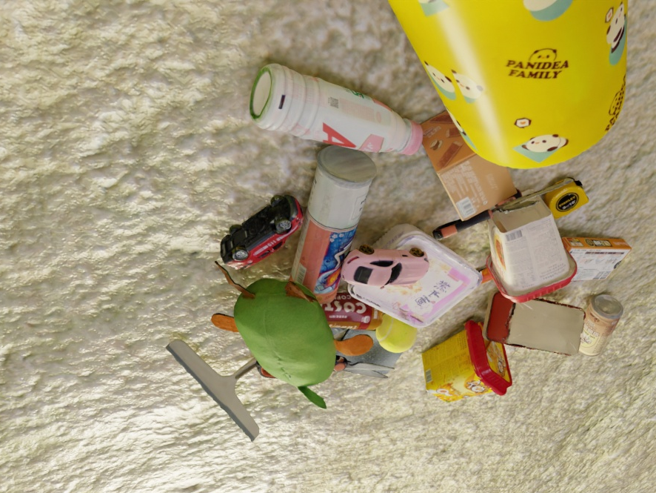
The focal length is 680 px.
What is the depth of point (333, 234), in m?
0.82
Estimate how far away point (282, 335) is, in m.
0.83
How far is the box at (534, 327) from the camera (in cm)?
112.0
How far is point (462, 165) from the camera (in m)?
0.79
